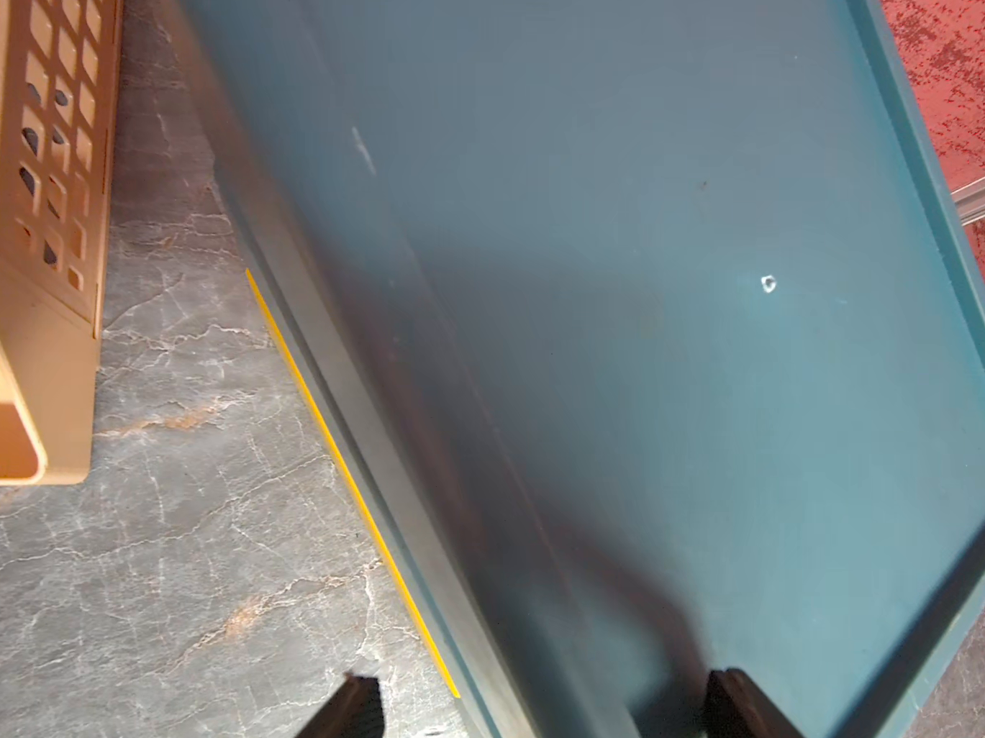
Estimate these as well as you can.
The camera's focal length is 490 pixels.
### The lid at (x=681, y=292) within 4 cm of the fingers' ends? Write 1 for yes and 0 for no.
0

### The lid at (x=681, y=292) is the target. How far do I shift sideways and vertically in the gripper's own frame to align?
right by 3.0 cm; up by 6.4 cm

